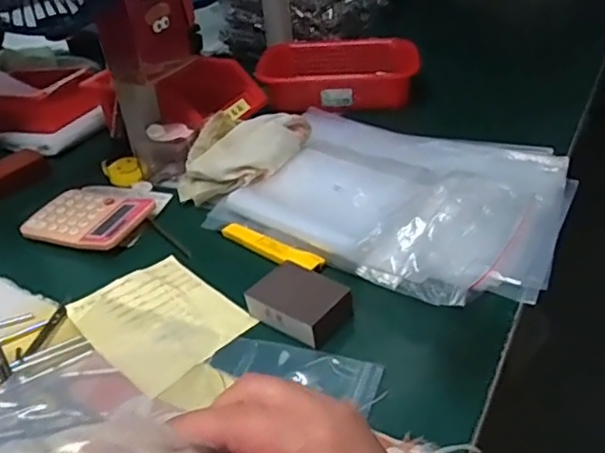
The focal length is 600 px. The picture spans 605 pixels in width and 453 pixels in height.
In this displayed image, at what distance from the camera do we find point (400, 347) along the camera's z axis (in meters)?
0.52

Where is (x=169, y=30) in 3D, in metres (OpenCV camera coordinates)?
(-0.133, -0.197, 0.611)

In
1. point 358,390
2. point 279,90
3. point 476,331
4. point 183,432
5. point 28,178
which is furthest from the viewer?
point 279,90

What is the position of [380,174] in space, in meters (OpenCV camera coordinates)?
(0.078, -0.052, 0.600)

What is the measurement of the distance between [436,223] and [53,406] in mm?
307

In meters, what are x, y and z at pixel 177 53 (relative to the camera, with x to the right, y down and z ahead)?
(-0.128, -0.178, 0.626)

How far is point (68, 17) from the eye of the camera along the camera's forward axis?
0.54 metres

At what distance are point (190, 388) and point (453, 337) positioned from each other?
21.0cm

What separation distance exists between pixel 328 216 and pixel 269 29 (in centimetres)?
44.4

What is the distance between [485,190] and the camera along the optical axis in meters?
0.54

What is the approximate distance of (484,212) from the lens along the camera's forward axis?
53.5cm

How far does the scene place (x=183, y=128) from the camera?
2.190 feet

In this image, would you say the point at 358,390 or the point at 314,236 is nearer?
the point at 358,390

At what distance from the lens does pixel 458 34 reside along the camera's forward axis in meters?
1.83

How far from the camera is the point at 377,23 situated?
4.632ft

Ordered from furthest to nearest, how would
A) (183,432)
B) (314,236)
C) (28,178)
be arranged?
(28,178), (314,236), (183,432)

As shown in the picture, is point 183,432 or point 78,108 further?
point 78,108

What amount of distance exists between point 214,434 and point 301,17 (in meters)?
0.72

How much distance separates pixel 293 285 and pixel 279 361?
59 mm

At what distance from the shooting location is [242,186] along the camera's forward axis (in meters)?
0.62

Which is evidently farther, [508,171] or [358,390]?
[508,171]

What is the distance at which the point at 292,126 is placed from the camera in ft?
2.13

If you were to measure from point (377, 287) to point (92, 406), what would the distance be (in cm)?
23.2
